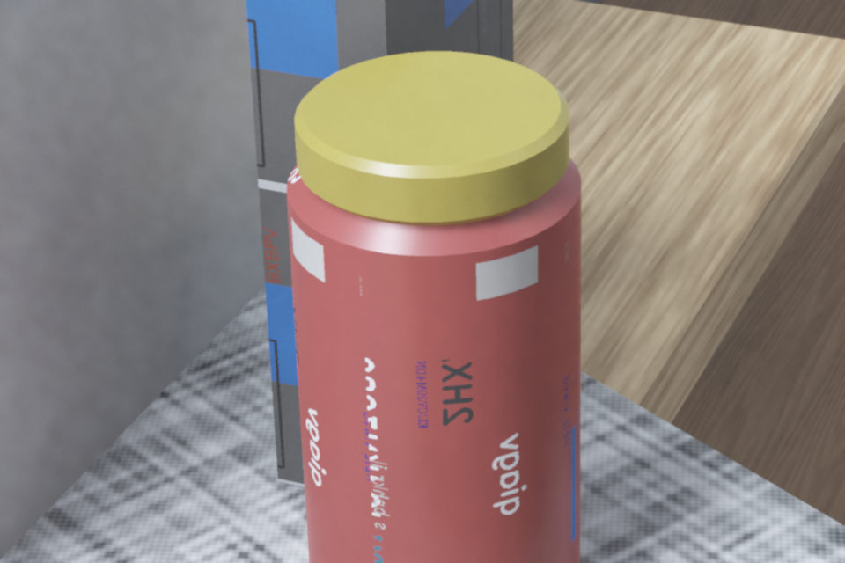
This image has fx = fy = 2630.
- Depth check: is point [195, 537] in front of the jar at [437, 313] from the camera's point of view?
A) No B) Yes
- A) No
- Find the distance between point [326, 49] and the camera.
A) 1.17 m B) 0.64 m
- B) 0.64 m
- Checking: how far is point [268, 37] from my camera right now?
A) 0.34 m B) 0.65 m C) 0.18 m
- B) 0.65 m
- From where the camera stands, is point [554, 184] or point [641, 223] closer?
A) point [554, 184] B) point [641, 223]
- A) point [554, 184]
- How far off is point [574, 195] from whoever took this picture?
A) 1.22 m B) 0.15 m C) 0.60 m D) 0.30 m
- C) 0.60 m
